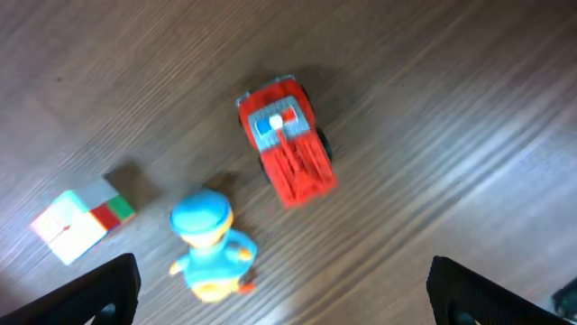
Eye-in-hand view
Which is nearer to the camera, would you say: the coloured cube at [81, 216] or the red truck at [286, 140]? red truck
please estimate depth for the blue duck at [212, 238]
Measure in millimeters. 260
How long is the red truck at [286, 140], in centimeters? 9.4
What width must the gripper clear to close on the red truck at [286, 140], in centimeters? 4.9
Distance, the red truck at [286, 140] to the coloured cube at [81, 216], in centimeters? 18.8
